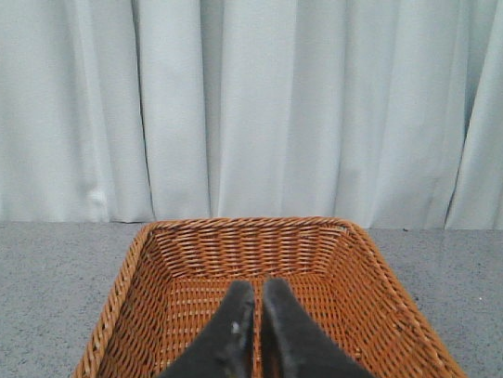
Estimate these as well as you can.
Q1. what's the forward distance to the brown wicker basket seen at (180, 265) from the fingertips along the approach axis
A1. That'd be 35.0 centimeters.

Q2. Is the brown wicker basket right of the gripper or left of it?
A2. Confirmed: left.

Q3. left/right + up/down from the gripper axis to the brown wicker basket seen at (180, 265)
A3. It's 7.8 centimeters to the left and 16.6 centimeters down.

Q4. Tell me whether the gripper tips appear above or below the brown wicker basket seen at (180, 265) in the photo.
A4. In the photo, the gripper tips are below the brown wicker basket seen at (180, 265).

